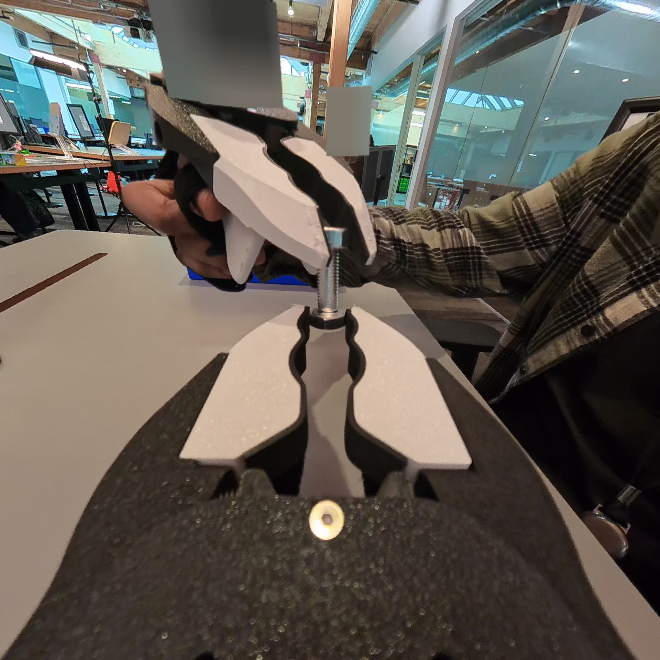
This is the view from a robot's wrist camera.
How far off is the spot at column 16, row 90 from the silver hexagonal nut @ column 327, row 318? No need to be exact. 8.05 m
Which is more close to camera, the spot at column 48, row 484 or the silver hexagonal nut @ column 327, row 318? the silver hexagonal nut @ column 327, row 318
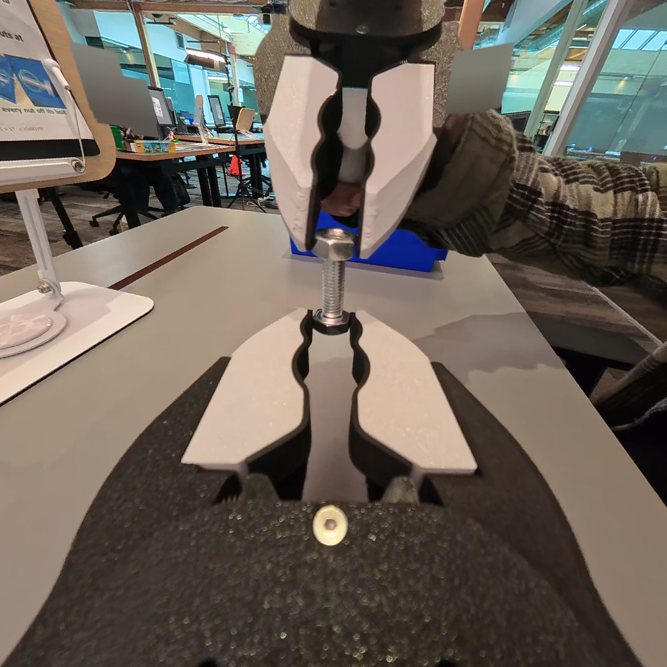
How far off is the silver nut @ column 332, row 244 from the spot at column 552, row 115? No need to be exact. 5.76 m
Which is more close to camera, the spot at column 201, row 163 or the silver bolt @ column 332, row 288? the silver bolt @ column 332, row 288
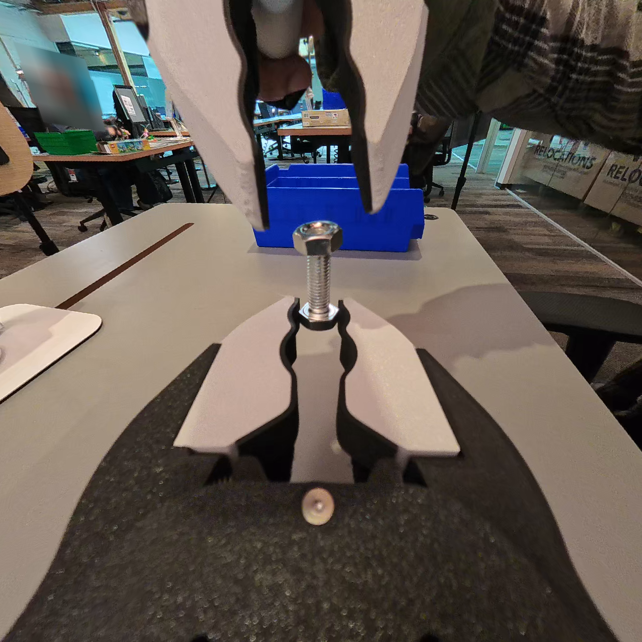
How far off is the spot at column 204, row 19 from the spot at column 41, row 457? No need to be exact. 0.28 m
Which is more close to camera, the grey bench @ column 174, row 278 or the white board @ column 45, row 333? the white board
